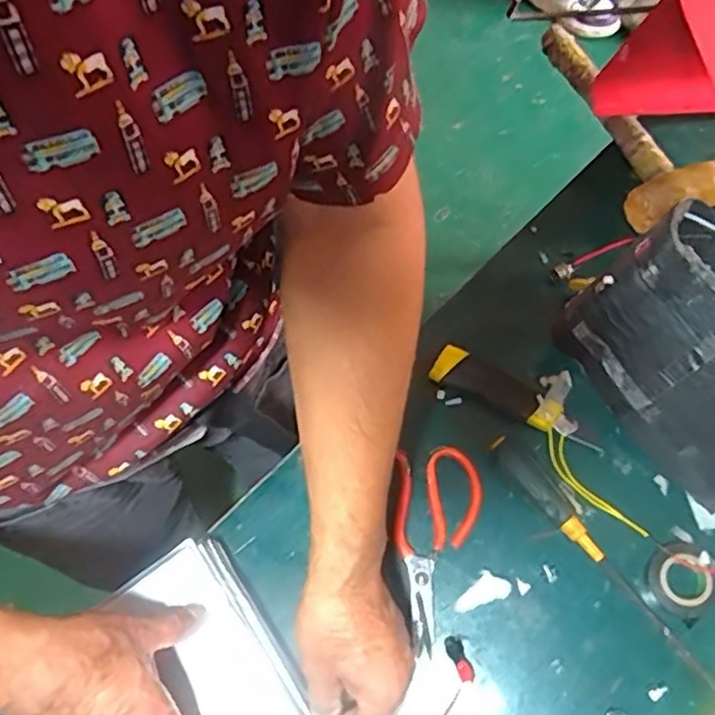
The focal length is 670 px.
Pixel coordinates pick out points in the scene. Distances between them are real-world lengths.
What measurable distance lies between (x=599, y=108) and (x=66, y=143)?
2.205ft

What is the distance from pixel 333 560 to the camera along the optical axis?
42.2cm

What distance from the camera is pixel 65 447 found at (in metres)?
0.361

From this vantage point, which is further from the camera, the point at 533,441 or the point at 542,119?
the point at 542,119

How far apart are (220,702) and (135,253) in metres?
0.397

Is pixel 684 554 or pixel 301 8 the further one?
pixel 684 554

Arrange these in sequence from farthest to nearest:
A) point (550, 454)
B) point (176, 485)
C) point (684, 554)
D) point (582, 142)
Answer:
point (582, 142) > point (176, 485) > point (550, 454) > point (684, 554)

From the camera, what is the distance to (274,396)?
2.156ft

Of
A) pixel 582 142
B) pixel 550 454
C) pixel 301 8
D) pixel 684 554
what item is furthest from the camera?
pixel 582 142

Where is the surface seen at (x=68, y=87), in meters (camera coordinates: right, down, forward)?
(-0.078, -0.073, 0.193)

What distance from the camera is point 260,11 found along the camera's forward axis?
21.4cm

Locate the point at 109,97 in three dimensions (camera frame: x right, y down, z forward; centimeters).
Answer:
(-7.1, -7.5, 20.3)

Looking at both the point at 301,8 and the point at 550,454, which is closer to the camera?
the point at 301,8

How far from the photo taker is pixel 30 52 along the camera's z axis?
0.180 m

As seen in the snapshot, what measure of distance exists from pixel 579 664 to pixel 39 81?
551 millimetres

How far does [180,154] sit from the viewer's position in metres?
0.235

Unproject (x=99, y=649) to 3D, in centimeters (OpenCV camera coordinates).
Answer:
(-16.5, 18.8, 43.0)

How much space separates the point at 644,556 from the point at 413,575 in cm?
20.1

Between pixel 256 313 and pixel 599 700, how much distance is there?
41.6 cm

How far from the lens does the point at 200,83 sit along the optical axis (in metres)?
0.224

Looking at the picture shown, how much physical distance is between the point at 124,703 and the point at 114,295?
30.1cm

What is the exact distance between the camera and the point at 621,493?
593 mm

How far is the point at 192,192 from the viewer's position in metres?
0.249
